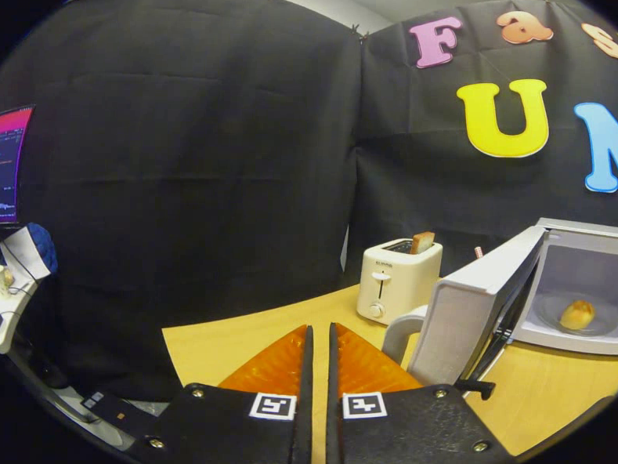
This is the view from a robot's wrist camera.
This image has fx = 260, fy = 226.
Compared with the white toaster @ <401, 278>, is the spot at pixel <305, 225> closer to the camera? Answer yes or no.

no

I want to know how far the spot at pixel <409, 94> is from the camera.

78.2 cm

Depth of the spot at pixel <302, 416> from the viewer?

6.4 cm

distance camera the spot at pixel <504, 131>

52.4 cm

